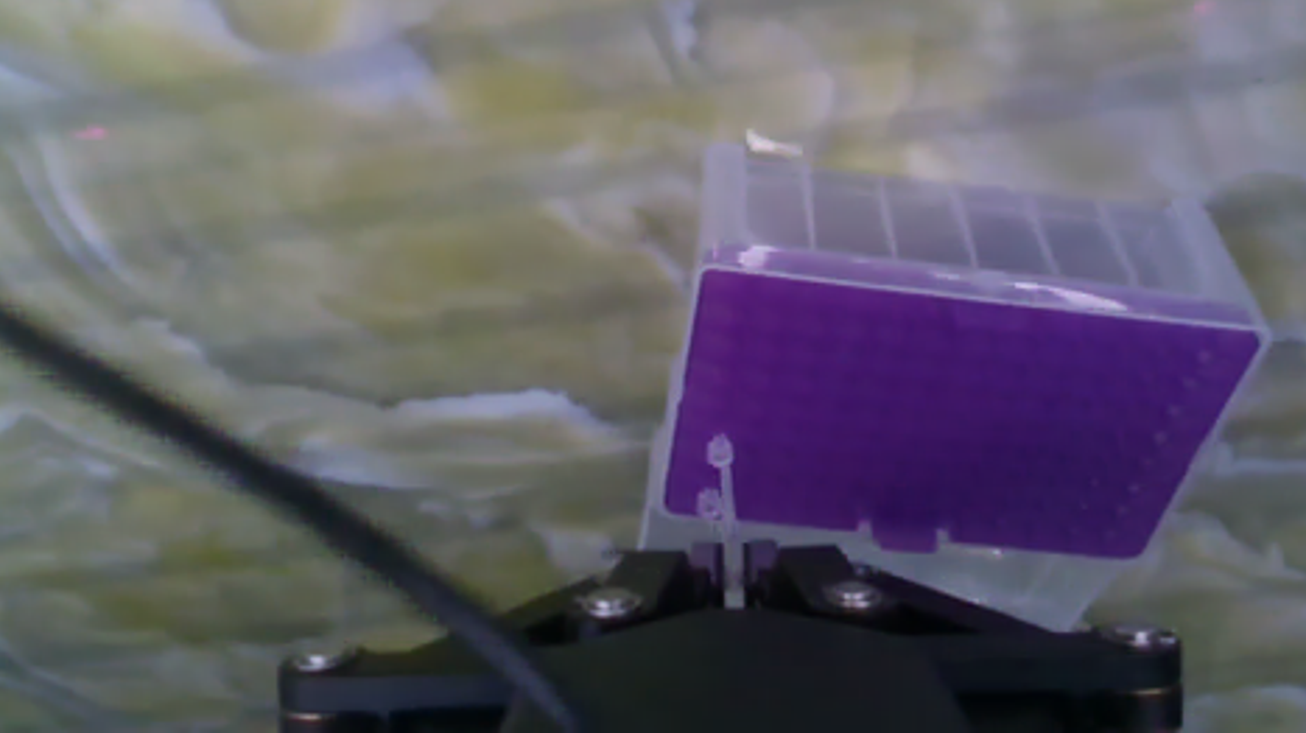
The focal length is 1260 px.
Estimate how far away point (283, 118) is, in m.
0.29
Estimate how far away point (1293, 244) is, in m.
0.31
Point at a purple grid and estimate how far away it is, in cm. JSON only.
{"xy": [999, 423], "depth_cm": 28.5}
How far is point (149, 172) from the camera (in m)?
0.29
